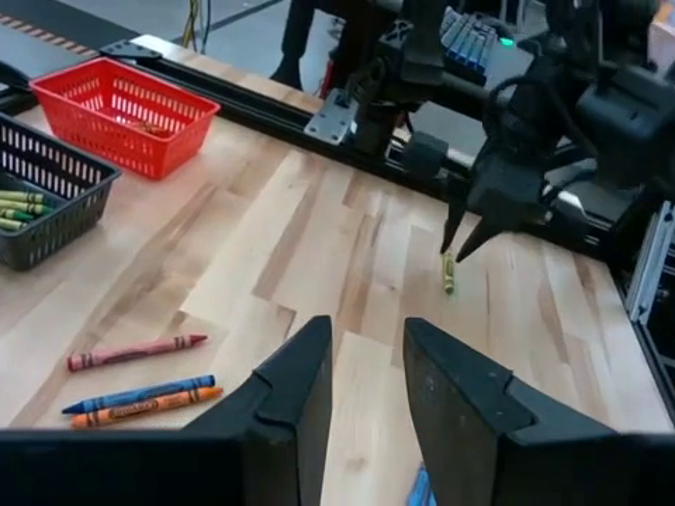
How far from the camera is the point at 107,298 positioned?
13.49 inches

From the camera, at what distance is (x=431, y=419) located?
3.40 inches

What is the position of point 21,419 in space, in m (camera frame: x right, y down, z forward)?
(-0.187, 0.099, 0.262)

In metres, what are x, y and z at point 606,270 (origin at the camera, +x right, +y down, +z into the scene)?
(0.355, 0.023, 0.603)

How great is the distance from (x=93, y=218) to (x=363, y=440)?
0.285 metres

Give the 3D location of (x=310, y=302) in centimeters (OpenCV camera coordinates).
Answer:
(-2.5, 4.4, 40.3)

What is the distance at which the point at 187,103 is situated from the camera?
0.510 metres

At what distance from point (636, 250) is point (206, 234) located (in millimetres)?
526

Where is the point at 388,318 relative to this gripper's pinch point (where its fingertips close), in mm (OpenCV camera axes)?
(39, 40, 308)

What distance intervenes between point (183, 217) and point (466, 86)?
23.58 inches

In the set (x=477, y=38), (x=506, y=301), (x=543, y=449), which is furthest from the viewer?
(x=477, y=38)

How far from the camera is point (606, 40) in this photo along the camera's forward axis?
0.343 metres

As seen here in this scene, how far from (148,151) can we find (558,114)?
1.222 ft

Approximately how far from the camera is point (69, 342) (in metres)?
0.307

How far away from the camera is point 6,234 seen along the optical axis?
0.994 ft

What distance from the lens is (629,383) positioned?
448 mm

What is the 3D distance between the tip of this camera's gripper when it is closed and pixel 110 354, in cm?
25.7

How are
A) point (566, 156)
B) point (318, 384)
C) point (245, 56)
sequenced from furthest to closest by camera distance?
point (245, 56)
point (566, 156)
point (318, 384)

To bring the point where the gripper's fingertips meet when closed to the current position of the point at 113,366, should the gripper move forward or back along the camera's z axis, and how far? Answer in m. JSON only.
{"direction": "forward", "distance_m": 0.194}

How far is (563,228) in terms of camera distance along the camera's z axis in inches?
24.04

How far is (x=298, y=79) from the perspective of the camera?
2678 mm

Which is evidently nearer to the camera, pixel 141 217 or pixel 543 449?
pixel 543 449

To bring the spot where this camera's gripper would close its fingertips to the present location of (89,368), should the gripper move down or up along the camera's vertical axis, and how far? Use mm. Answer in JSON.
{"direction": "down", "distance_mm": 57}

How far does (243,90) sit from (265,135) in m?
0.092

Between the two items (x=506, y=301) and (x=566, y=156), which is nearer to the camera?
(x=566, y=156)

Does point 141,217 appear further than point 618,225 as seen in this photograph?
No

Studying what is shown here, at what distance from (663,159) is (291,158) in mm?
388
